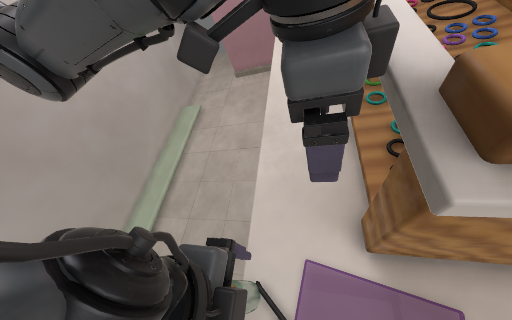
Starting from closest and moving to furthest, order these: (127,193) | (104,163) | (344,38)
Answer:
(344,38) → (104,163) → (127,193)

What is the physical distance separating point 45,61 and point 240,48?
2047 mm

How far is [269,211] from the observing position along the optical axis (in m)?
0.42

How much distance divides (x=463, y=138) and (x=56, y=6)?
29.1 cm

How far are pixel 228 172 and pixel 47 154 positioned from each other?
104.3 centimetres

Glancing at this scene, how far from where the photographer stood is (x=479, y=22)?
51.4 centimetres

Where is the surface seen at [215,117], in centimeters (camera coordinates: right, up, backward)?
(-42.1, 44.2, -190.5)

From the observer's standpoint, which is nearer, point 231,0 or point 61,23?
point 61,23

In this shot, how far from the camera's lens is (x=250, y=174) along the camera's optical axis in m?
1.39

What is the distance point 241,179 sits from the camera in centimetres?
139.0

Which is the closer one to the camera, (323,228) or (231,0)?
(323,228)

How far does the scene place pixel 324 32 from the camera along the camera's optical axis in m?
0.10

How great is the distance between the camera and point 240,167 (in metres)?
1.46

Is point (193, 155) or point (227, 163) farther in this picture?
point (193, 155)

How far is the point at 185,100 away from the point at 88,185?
1.31 meters

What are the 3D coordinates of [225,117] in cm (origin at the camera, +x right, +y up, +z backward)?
(-30.9, 43.1, -185.6)

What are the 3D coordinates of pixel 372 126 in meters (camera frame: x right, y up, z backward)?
(0.282, 0.081, -0.443)

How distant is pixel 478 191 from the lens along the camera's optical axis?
84 millimetres

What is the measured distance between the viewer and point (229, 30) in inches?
4.80

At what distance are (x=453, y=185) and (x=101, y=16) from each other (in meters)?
0.25

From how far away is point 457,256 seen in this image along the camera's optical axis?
0.875 ft

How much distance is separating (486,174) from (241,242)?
1.18 metres

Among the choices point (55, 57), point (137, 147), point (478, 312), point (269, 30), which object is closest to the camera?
point (55, 57)
